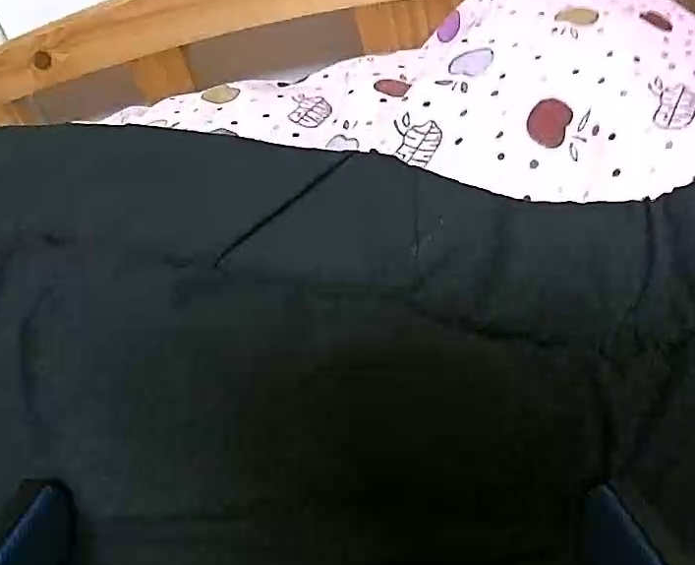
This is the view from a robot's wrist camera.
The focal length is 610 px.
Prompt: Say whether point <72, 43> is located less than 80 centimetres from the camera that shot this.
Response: Yes

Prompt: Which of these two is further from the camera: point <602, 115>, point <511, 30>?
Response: Point <511, 30> lies farther out.

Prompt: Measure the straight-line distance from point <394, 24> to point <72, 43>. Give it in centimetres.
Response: They're about 26.1 centimetres apart.

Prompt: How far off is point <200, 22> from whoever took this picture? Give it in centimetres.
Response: 41.9 centimetres.

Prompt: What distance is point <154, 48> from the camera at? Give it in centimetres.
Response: Roughly 43.6 centimetres from the viewpoint.

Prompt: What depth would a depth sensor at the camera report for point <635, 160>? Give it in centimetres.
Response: Estimated at 14.7 centimetres.

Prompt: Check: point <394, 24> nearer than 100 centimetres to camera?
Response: Yes

